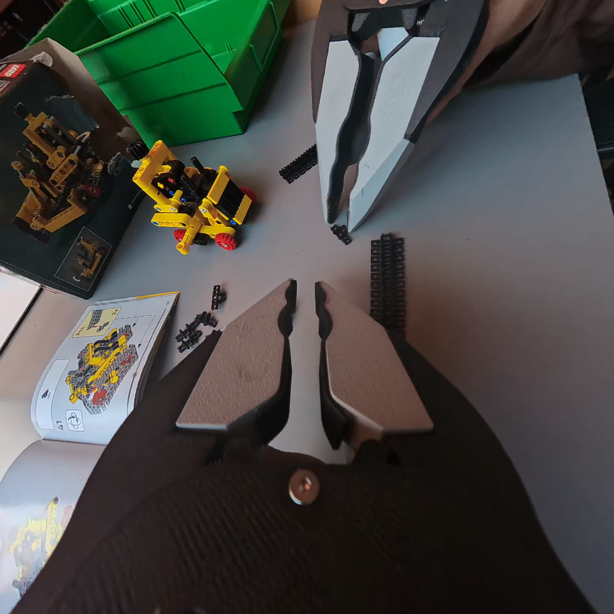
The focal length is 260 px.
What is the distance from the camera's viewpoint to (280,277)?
7.74 inches

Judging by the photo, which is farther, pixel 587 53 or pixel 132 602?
pixel 587 53

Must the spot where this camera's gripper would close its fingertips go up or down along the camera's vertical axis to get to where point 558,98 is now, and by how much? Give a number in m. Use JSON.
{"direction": "up", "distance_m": 0.132}

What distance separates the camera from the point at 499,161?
7.00 inches

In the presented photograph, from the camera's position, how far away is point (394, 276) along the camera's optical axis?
0.552 feet

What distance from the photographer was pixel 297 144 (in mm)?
251

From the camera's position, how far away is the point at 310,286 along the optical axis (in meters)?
0.19

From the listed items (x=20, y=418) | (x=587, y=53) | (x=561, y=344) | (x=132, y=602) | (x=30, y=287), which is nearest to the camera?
(x=132, y=602)

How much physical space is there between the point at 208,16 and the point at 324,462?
0.53m

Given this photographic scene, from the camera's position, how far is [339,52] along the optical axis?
15.0 centimetres

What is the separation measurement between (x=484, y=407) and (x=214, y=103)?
0.33 meters

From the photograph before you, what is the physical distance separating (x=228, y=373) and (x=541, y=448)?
142 millimetres

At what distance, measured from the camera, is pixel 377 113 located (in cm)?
14.6

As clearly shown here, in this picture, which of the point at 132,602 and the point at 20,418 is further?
the point at 20,418

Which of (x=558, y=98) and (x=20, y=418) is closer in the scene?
(x=558, y=98)

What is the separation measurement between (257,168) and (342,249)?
138mm

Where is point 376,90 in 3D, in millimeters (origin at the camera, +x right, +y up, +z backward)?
(38, 120, -143)

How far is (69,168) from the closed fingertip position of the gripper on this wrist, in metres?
0.24

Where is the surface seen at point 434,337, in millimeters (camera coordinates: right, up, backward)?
(73, -18, -148)

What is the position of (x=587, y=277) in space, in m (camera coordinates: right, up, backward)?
(0.149, 0.016, -0.136)

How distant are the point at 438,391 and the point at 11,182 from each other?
0.978ft

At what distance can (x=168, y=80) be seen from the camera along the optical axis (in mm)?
240

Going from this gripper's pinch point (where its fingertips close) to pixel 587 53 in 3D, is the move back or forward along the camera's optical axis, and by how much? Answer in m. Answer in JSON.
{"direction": "forward", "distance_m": 0.023}

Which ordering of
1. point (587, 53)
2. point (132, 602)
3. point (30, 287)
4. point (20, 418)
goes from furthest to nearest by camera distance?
1. point (30, 287)
2. point (20, 418)
3. point (587, 53)
4. point (132, 602)

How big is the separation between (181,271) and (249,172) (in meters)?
0.12

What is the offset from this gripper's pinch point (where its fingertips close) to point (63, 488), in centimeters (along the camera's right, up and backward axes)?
(-15.6, -13.1, -1.3)

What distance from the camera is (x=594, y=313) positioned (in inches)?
5.10
